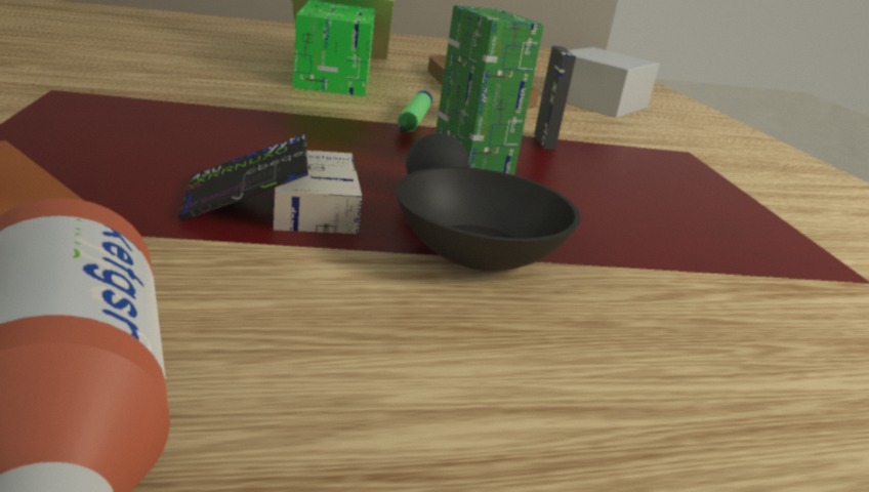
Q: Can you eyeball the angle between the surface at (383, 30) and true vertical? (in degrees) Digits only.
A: 51
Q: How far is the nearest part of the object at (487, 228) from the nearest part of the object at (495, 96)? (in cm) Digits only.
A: 6.3
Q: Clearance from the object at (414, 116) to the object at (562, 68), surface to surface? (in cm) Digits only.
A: 9.4
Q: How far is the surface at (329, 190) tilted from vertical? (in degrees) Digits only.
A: 88
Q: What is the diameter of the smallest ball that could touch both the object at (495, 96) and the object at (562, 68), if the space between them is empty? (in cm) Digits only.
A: 6.3
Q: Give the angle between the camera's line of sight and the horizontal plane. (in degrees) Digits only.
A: 25
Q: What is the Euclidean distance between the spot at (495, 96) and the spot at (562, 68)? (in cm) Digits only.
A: 10.8
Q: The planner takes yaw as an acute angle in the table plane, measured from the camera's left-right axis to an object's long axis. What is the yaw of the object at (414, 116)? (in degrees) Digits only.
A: 82
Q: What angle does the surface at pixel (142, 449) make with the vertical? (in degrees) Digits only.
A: 2
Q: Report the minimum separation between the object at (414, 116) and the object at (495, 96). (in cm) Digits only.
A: 2.8
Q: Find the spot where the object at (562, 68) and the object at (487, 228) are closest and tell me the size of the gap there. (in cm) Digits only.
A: 16.8
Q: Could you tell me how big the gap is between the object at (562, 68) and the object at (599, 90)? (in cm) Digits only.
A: 13.6
